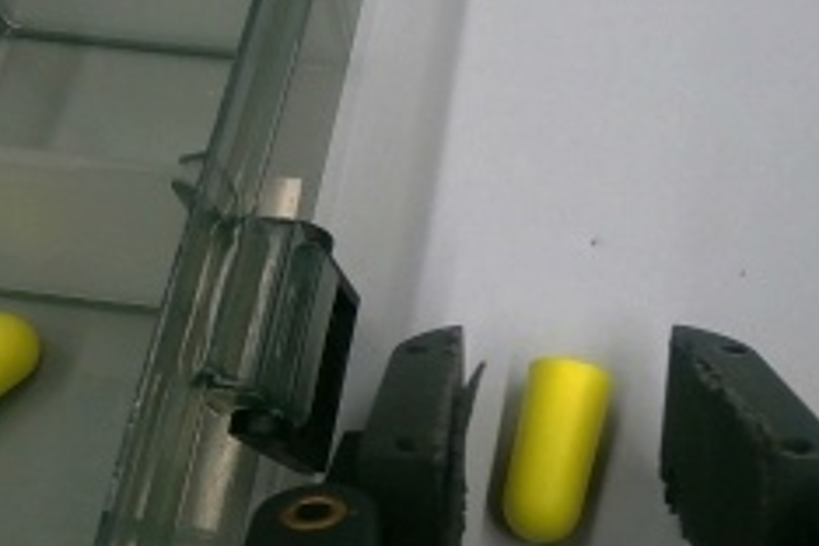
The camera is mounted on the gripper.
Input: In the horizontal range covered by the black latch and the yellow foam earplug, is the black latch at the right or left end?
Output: Left.
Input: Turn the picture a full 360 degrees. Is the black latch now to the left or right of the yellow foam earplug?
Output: Left.
